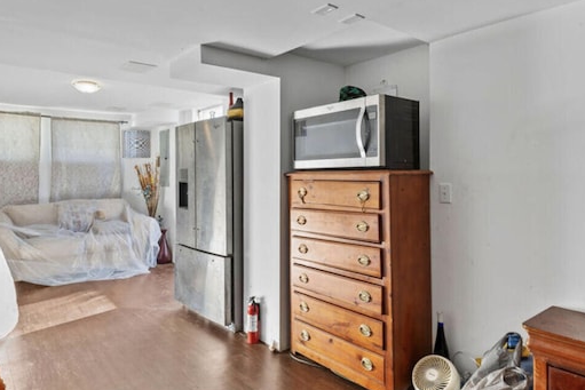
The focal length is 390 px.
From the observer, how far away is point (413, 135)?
98.0 inches

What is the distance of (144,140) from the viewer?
6463 millimetres

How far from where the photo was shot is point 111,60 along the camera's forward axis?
9.00 ft

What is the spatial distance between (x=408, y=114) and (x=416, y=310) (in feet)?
3.86

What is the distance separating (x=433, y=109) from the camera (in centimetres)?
245

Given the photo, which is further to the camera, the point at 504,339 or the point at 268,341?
the point at 268,341

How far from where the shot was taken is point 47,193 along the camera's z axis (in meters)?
5.72

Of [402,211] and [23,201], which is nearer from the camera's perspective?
[402,211]

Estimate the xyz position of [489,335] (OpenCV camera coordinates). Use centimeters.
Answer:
(108, 77, 225)

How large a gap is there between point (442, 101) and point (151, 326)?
9.62 feet

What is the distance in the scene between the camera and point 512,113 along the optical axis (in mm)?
2130

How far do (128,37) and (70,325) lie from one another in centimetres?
258

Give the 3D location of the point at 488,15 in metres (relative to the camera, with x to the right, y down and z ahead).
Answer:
(1.01, -0.93, 2.07)

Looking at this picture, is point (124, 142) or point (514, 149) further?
point (124, 142)

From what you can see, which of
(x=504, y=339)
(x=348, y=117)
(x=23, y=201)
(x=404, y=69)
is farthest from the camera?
(x=23, y=201)

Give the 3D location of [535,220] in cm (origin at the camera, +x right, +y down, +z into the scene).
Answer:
(122, 12, 206)

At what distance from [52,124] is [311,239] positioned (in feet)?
16.6

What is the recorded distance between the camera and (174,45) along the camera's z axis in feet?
8.09

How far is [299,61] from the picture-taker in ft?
9.85

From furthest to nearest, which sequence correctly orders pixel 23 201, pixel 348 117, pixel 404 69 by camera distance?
pixel 23 201 → pixel 404 69 → pixel 348 117

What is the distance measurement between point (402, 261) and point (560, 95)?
1142mm

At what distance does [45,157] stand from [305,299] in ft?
16.5

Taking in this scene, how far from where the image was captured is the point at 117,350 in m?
2.92
